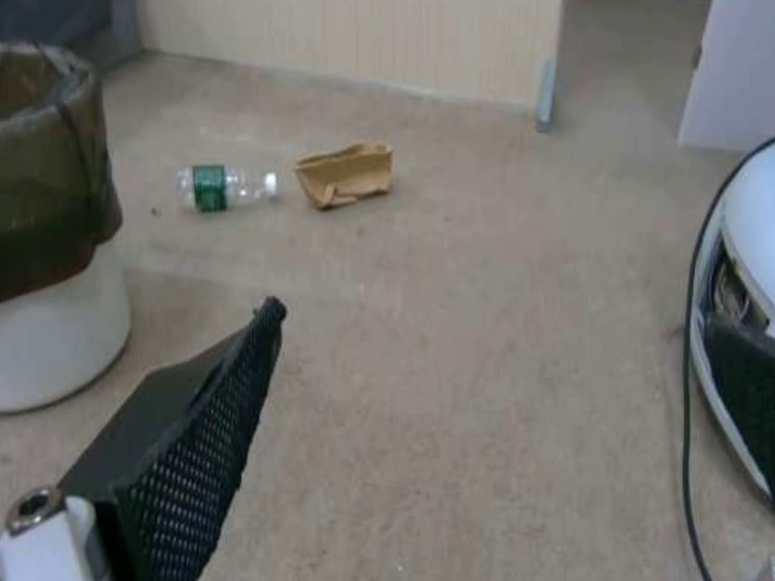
Need the crumpled brown paper bag's length. A rough figure will do.
Estimated 185 mm.
What's the 3D distance the crumpled brown paper bag to the green label? A rough figure will do.
Around 226 mm.
Is the crumpled brown paper bag nearer the camera than the white trash bin, or is it the reverse?
It's the white trash bin.
